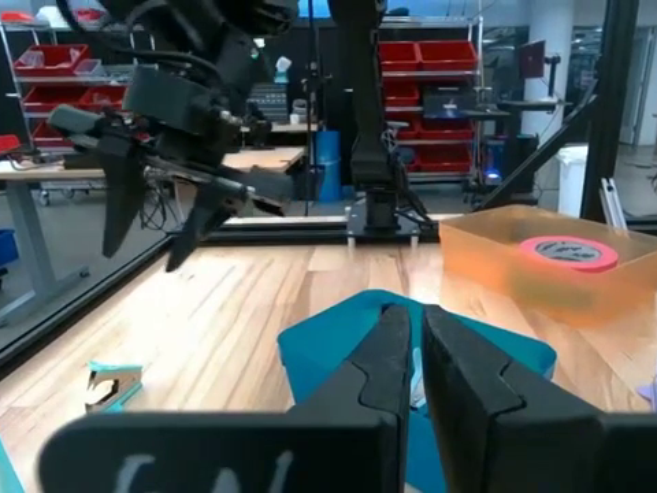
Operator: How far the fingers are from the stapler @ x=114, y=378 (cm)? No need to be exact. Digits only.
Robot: 39
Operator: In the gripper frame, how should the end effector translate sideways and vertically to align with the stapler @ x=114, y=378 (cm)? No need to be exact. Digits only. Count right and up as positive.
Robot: [-25, -19]
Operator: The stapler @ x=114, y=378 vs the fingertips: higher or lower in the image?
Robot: lower
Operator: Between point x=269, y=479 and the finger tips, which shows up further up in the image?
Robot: the finger tips
